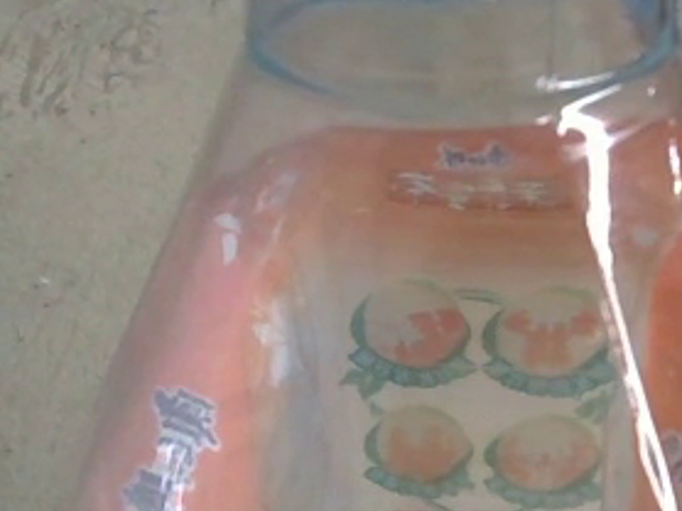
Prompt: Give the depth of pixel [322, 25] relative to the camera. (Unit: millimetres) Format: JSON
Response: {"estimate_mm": 428}

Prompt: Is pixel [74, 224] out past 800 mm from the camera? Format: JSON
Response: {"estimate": false}

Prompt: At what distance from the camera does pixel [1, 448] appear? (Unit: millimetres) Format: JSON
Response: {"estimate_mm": 303}

